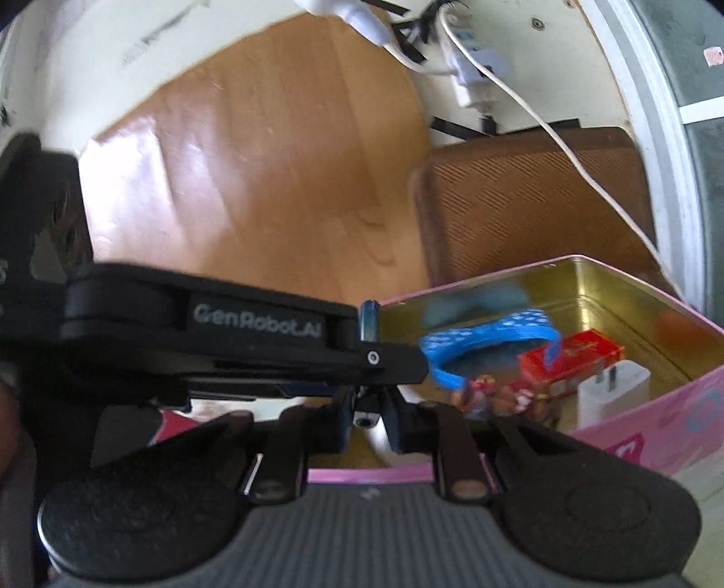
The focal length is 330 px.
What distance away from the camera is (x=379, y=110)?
1.264 ft

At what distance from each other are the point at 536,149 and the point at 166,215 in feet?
1.883

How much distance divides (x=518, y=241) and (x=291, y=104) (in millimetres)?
364

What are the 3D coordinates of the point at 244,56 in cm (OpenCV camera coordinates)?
(-19.8, -39.6, 38.8)

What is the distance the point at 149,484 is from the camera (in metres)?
0.048

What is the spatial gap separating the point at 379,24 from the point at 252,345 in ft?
1.305

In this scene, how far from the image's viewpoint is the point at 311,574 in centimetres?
3.6

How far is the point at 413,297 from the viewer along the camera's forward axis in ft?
1.426

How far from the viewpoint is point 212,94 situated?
1.345 feet

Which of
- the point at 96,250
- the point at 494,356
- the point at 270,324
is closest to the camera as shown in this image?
the point at 270,324

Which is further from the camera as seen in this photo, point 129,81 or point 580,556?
point 129,81

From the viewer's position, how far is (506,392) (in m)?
0.221

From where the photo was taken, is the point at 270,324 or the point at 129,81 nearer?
the point at 270,324

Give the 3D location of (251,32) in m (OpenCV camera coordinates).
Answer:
(-0.192, -0.448, 0.380)

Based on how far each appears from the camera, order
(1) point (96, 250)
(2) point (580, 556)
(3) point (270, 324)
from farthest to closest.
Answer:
(1) point (96, 250) > (3) point (270, 324) > (2) point (580, 556)

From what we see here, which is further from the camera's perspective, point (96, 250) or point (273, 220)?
point (96, 250)

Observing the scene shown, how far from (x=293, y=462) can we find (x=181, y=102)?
0.602m

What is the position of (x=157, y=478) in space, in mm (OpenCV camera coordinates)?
(-42, 34, 51)

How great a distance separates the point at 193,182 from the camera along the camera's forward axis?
17.80 inches

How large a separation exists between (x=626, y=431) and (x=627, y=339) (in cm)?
20.6

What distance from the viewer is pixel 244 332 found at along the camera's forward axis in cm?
7.4

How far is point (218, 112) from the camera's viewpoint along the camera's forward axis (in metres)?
0.416
